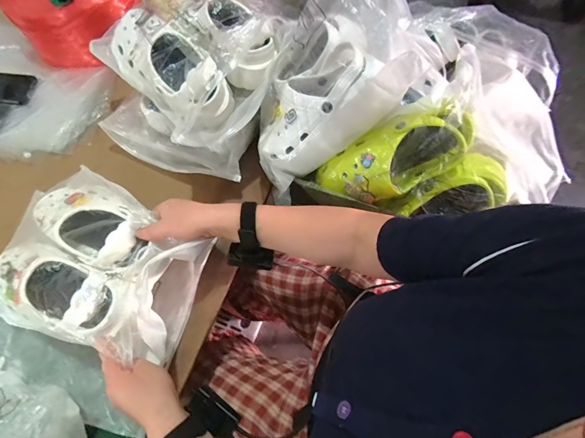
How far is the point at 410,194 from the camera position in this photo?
1.541ft

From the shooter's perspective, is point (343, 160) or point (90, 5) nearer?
point (343, 160)

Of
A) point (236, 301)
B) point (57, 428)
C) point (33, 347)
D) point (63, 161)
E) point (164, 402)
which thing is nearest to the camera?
point (164, 402)

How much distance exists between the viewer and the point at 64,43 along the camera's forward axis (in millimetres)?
702

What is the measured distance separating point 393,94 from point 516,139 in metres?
0.199

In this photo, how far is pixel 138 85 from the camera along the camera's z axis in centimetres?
54.4

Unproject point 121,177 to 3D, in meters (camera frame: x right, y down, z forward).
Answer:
(-0.345, -0.083, 0.627)

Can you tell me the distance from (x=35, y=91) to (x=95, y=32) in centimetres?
18.8

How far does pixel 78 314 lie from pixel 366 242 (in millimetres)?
387

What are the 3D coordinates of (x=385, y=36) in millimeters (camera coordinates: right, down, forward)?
(139, -275, 467)

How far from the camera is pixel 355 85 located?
416mm

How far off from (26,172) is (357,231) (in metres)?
0.657

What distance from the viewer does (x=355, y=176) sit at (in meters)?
0.489

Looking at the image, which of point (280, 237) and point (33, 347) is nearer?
point (280, 237)

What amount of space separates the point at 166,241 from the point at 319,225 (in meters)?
0.225

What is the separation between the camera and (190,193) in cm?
61.0

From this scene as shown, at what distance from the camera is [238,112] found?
530 millimetres

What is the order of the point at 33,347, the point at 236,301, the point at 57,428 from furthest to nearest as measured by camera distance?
the point at 236,301, the point at 33,347, the point at 57,428

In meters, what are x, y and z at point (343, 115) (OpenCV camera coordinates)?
(0.074, -0.151, 0.454)

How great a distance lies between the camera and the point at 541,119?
43.0 cm

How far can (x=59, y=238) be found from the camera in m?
0.444

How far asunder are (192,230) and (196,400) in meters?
0.378

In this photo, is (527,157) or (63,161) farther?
(63,161)
